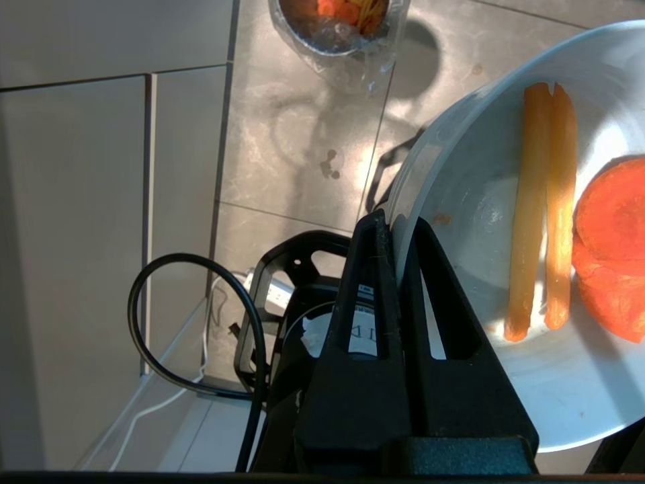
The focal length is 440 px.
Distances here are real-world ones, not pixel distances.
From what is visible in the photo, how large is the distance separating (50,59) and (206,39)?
1.319 feet

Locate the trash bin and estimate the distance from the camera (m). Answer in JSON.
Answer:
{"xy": [340, 36], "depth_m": 0.789}

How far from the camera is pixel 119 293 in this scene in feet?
2.379

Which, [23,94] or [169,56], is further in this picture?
[169,56]

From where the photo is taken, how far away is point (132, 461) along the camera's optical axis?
93.2 cm

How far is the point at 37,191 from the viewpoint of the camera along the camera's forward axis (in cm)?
49.0

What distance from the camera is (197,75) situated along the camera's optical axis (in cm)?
81.6

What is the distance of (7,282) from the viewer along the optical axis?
473 millimetres

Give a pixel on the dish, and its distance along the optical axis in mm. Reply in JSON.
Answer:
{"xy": [603, 396], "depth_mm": 186}

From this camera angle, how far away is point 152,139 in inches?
28.20

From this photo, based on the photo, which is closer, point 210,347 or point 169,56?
point 169,56

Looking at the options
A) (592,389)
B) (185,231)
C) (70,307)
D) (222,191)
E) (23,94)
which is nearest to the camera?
(592,389)

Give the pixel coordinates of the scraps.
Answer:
[545, 208]

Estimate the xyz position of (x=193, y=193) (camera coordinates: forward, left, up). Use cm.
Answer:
(95.6, 27.1, 10.3)

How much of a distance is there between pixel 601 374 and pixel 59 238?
0.567m

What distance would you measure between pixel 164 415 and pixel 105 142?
0.716 metres

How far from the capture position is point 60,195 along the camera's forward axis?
20.72 inches

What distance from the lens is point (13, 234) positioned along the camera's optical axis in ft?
1.533

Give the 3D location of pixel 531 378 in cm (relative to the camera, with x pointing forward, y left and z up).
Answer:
(19.8, -9.8, -6.4)

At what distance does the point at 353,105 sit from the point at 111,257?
0.633 m
